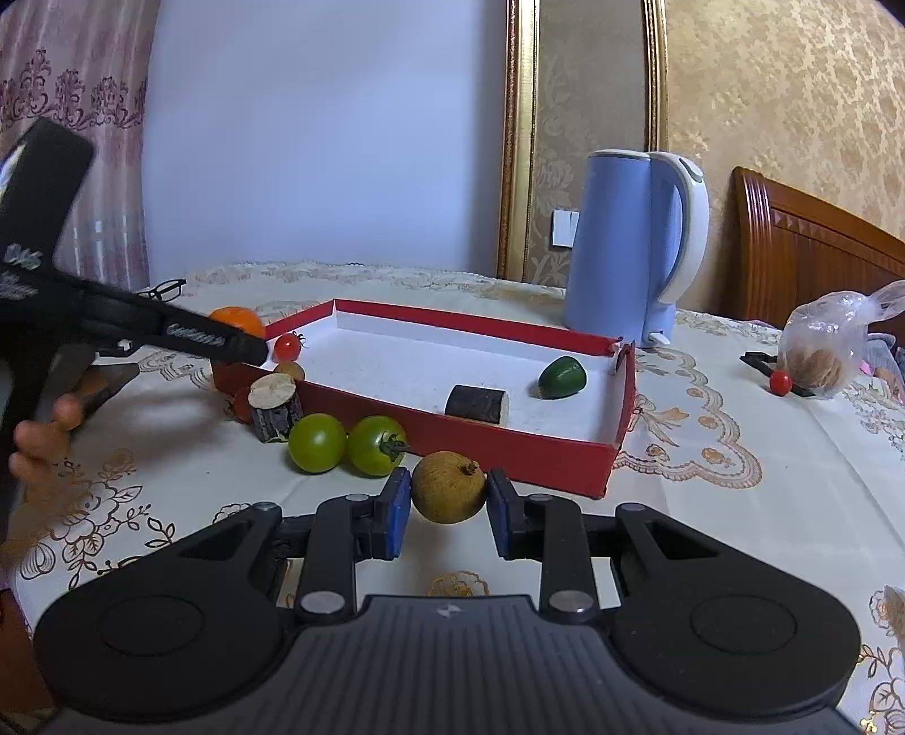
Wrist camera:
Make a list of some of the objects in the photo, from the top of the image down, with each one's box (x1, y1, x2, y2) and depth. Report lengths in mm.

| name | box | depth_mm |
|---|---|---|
| blue electric kettle | [564, 150, 709, 347] | 423 |
| black eyeglasses | [138, 279, 187, 302] | 589 |
| red and white box | [213, 300, 636, 499] | 387 |
| red cherry tomato | [273, 332, 301, 362] | 373 |
| dark green vegetable | [538, 356, 587, 399] | 321 |
| red cherry tomato | [769, 370, 793, 396] | 347 |
| dark cut vegetable piece | [248, 373, 303, 443] | 252 |
| dark cut vegetable piece | [445, 385, 509, 427] | 257 |
| green tomato | [288, 413, 347, 473] | 224 |
| green tomato | [347, 416, 409, 477] | 227 |

